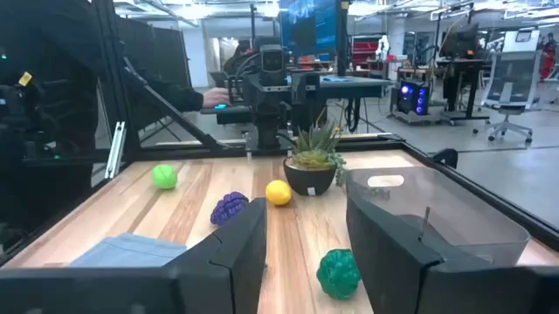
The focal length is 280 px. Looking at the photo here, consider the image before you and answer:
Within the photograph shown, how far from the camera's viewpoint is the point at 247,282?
0.07 meters

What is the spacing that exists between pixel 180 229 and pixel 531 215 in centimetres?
52.6

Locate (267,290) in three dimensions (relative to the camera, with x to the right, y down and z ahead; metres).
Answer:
(-0.014, 0.148, 0.318)

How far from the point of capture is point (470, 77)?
4191 mm

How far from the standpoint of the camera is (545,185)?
7.969ft

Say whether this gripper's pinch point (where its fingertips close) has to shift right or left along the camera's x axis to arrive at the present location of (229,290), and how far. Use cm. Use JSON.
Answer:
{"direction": "left", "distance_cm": 2.1}

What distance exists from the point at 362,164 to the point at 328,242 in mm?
328

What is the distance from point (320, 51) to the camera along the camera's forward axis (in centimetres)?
109.8

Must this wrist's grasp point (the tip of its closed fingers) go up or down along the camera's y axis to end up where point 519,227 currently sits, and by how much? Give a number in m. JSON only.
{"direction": "down", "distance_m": 0.050}

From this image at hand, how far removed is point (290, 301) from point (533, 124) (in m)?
5.69

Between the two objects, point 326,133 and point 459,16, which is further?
point 459,16

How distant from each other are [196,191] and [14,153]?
21.93 inches

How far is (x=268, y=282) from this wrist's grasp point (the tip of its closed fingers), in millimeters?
255

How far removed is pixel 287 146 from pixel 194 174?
0.26 meters

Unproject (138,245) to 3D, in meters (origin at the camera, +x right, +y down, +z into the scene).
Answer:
(-0.197, 0.121, 0.392)

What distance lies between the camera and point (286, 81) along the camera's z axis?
0.58m

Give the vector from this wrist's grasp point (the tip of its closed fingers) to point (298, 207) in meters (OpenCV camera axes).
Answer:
(0.020, 0.066, 0.387)

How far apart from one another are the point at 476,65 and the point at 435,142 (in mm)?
1513

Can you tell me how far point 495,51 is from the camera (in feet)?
11.90

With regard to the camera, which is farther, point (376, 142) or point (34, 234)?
point (376, 142)

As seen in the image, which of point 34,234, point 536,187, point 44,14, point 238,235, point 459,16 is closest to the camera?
point 238,235

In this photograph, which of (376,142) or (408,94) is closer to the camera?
(376,142)

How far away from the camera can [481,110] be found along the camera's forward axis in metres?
4.48

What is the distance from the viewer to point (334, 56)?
3.397 feet

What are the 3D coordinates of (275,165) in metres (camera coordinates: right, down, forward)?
(-0.012, 0.016, 0.691)

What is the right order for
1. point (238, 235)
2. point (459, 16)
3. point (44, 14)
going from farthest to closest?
point (459, 16), point (44, 14), point (238, 235)

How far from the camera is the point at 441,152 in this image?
0.64 m
